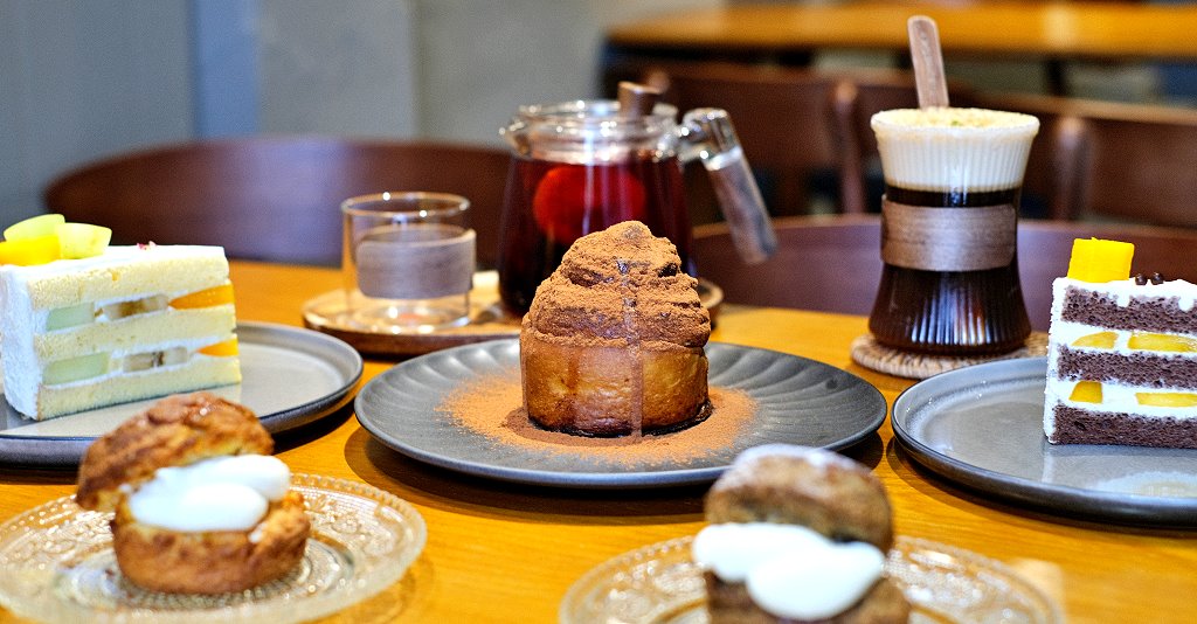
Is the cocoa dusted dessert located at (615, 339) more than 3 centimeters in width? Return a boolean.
true
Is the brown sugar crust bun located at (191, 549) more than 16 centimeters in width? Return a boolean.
false
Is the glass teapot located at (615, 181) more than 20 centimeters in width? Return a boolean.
false
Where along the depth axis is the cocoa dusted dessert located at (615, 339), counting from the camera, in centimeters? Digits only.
86.8
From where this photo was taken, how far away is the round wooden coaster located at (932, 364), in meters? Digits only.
0.995
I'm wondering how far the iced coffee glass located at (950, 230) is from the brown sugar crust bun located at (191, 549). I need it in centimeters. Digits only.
42.7
